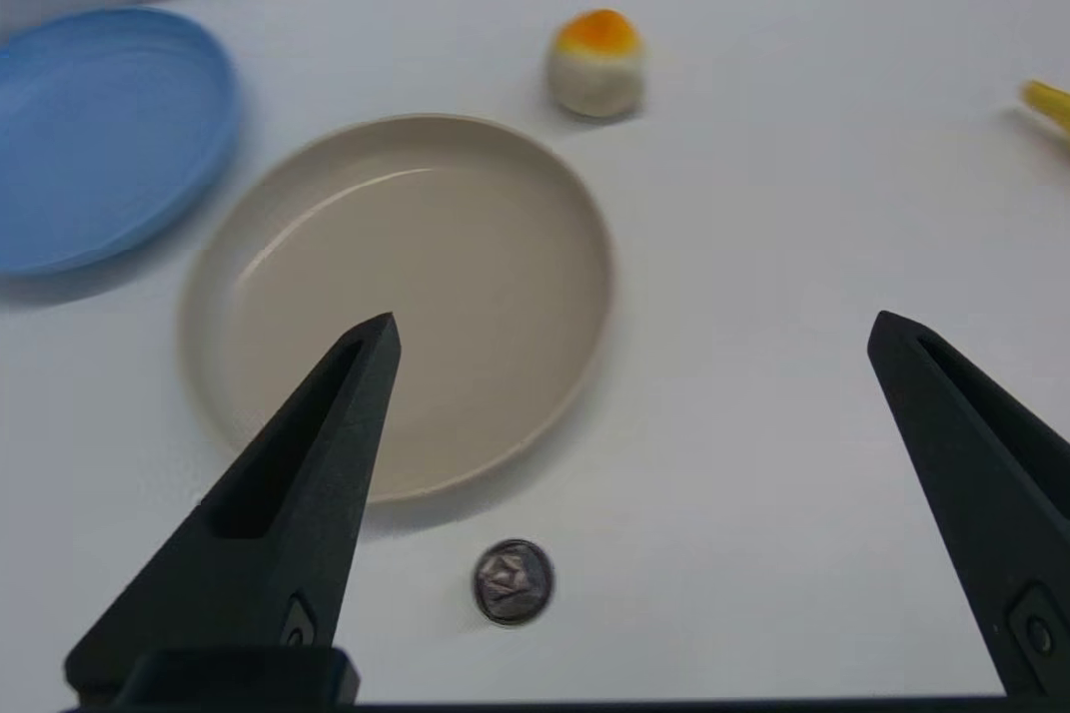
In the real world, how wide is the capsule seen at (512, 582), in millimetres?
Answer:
35
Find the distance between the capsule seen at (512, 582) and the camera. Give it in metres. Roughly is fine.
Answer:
0.27
